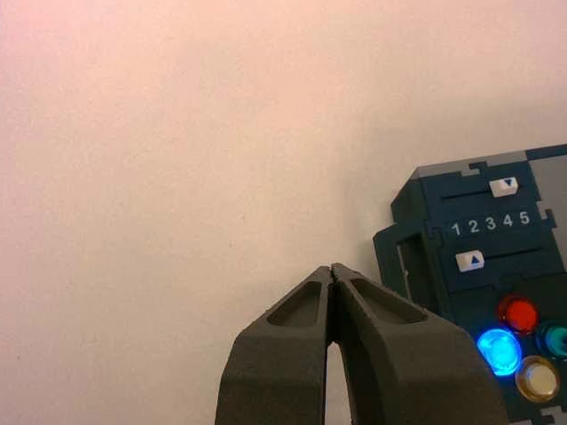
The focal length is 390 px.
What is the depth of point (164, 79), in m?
0.455
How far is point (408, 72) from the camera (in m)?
0.458
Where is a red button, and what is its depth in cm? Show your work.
Location: (517, 311)
Opposite edges: (500, 314), (537, 314)
Size in pixels = 537 - 500 = 37 px
Actual size ≈ 2.7 cm
Depth = focal length · actual size / size in pixels = 390 · 2.7 / 37 = 28.5 cm
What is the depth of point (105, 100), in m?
0.448
